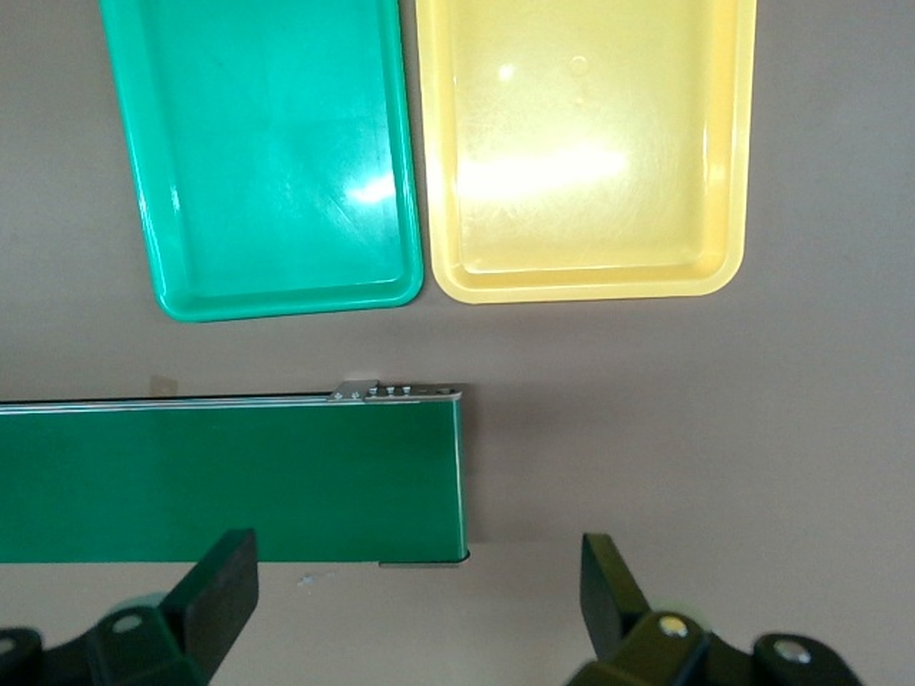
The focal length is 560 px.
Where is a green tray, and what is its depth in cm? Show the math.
Pixel: (265, 107)
Endpoints: (132, 164), (407, 138)
Span in the image = sqrt((407 - 132)**2 + (164 - 138)**2) = 276 px
True span ~ 24.8 cm
Distance from the camera = focal length * true span / span in the image = 560 * 24.8 / 276 = 50.3 cm
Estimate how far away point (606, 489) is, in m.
0.54
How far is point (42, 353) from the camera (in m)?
0.56
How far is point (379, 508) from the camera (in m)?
0.49
